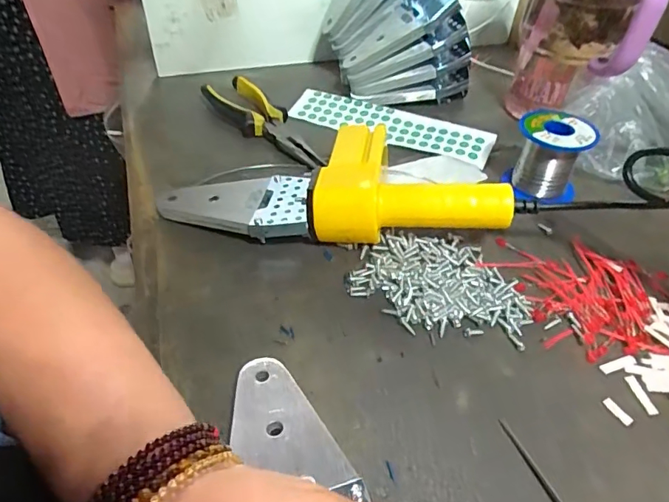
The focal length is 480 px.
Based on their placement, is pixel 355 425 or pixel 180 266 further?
pixel 180 266

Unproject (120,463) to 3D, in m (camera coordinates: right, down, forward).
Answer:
(-0.083, 0.083, 0.188)

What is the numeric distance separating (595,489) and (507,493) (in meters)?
0.05

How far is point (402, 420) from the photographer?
0.28 metres

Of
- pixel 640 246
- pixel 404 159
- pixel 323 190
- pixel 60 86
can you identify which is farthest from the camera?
pixel 60 86

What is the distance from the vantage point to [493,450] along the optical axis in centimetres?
27.5

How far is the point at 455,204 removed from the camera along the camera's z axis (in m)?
0.35

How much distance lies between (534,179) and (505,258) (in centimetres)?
10.2

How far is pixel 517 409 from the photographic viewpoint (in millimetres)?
291

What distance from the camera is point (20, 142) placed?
1.00 meters

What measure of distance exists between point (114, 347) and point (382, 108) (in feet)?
1.31

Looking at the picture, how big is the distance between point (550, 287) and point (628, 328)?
56 millimetres

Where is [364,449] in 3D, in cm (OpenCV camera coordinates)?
(1.7, 11.2, 27.3)

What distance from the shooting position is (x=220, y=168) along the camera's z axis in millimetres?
458

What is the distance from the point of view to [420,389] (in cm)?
29.7

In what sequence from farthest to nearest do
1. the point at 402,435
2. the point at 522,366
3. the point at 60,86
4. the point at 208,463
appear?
the point at 60,86
the point at 522,366
the point at 402,435
the point at 208,463

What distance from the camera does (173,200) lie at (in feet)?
1.31

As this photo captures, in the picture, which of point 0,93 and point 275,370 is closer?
point 275,370

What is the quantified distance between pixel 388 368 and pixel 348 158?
0.557ft

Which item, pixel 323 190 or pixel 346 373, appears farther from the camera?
pixel 323 190

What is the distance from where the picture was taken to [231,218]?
372mm

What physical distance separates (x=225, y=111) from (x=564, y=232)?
35.6cm

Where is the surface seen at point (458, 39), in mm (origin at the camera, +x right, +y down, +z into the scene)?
(137, -233, 533)
